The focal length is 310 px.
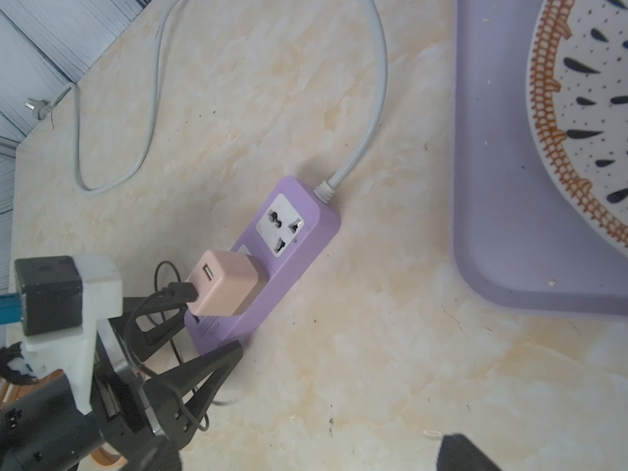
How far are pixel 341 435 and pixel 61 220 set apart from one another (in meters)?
0.551

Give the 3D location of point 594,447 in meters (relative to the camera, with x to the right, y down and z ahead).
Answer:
(0.136, 0.096, 0.148)

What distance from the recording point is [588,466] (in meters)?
0.149

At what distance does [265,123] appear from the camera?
0.297 metres

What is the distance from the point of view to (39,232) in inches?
22.05

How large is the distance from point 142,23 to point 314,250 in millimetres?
425

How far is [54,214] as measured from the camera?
0.534 metres

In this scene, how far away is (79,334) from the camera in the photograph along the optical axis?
0.169 metres

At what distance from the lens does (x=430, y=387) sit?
7.49 inches

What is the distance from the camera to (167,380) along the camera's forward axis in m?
0.203

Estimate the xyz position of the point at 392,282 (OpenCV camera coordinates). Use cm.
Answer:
(5.3, 3.1, 21.2)

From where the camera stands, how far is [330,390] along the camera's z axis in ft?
0.737

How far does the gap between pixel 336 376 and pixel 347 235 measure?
3.80 inches

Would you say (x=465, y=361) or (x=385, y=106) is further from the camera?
(x=385, y=106)

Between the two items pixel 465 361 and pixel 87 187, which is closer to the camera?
pixel 465 361

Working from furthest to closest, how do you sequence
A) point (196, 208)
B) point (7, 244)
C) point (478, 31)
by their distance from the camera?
point (7, 244), point (196, 208), point (478, 31)

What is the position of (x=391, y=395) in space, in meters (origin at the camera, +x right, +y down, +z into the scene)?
(0.051, 0.098, 0.202)

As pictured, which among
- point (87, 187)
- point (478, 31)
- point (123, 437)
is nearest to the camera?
point (123, 437)

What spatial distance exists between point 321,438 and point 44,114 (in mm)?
724

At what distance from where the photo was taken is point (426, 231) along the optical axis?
0.673 feet

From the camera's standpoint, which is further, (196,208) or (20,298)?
(196,208)

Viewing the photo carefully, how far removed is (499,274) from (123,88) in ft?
1.696
